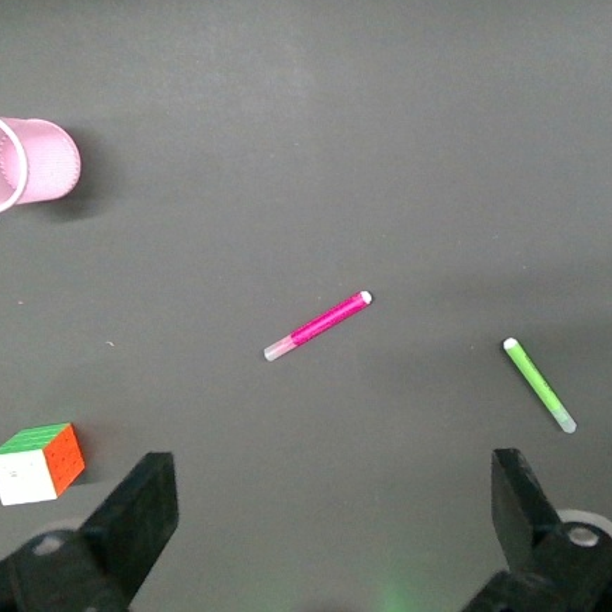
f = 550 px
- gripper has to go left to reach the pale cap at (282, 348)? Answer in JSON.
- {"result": true}
